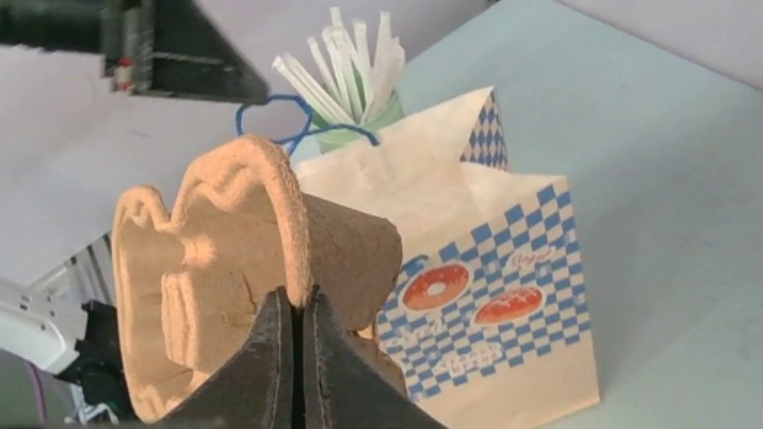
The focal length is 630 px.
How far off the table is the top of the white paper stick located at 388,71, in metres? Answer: Its top is 0.206 metres up.
